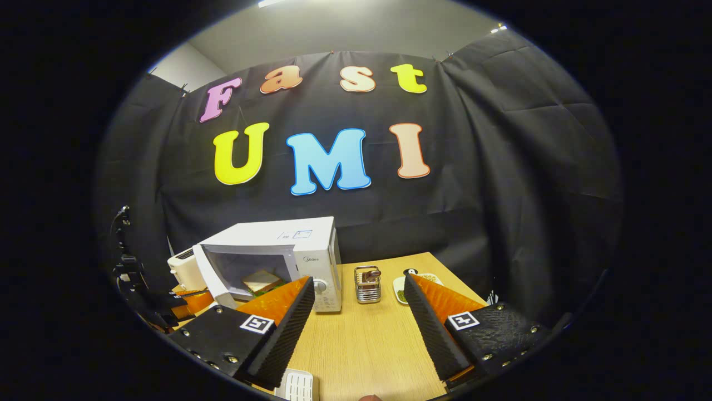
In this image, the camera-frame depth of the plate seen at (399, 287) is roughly 473 millimetres.
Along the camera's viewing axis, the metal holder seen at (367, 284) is 426 millimetres out.
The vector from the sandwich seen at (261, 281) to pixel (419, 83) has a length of 1258 millimetres.
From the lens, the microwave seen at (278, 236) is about 443 millimetres away.
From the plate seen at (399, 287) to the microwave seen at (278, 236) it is 386 millimetres.
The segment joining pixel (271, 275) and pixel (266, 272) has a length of 33 millimetres.
